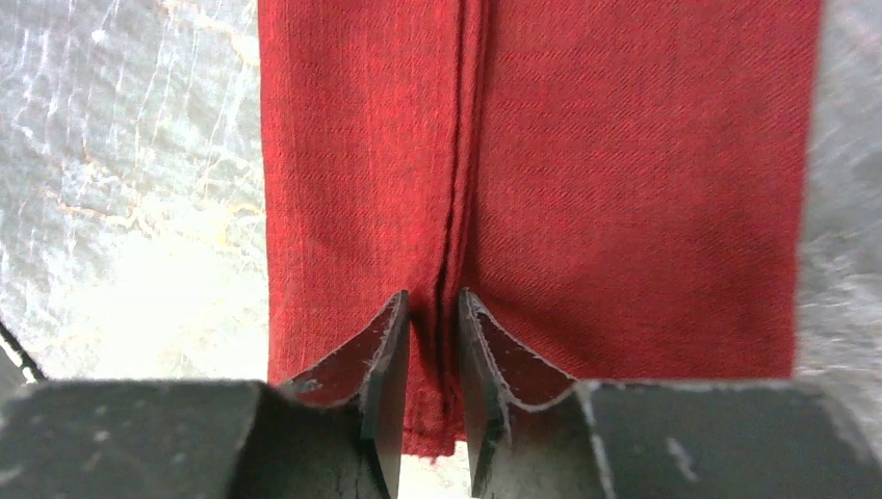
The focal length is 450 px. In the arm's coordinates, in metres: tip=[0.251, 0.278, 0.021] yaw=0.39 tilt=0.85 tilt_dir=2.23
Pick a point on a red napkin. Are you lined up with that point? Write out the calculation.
Red napkin: at (534, 151)
Where the gripper would land if it went straight down: (436, 300)
Gap right in the picture ≈ 0.032 m
Gap up in the picture ≈ 0.049 m
Picture right, in the arm's axes = (cos(yaw), sin(yaw)) = (cos(0.39), sin(0.39)) = (0.925, 0.380)
Picture up, in the arm's axes = (-sin(yaw), cos(yaw)) = (-0.380, 0.925)
Move = gap right × picture right + gap up × picture up = 0.032 × (0.925, 0.380) + 0.049 × (-0.380, 0.925) = (0.011, 0.057) m
Goal = tip + move = (0.251, 0.278) + (0.011, 0.057) = (0.262, 0.335) m
Length of the move = √(0.011² + 0.057²) = 0.058 m
Lined up (within 0.02 m)? 0.058 ≥ 0.02, so no
